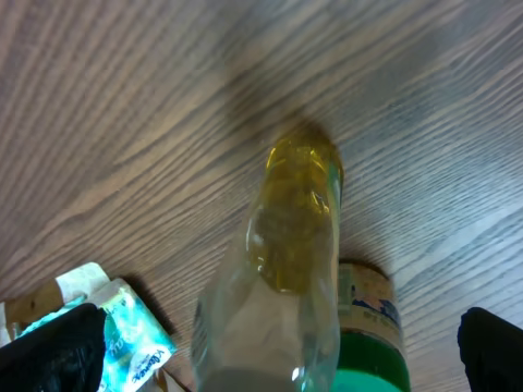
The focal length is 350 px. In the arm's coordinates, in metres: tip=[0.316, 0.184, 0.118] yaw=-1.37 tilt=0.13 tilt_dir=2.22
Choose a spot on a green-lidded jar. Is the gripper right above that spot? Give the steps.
Green-lidded jar: at (374, 333)
Spot straight below the gripper: (290, 323)
Offset right in the image ≈ 0.035 m
Offset up in the image ≈ -0.072 m
Image right, in the arm's axes = (cos(yaw), sin(yaw)) = (cos(-1.37), sin(-1.37)) = (0.199, -0.980)
Image up, in the arm's axes = (-sin(yaw), cos(yaw)) = (0.980, 0.199)
Move = offset right × image right + offset up × image up = 0.035 × (0.199, -0.980) + (-0.072) × (0.980, 0.199) = (-0.064, -0.049) m
New position = tip + move = (0.316, 0.184) + (-0.064, -0.049) = (0.252, 0.135) m
Length of the move = √((-0.064)² + (-0.049)²) = 0.081 m
Lined up (within 0.02 m)? 0.081 ≥ 0.02, so no
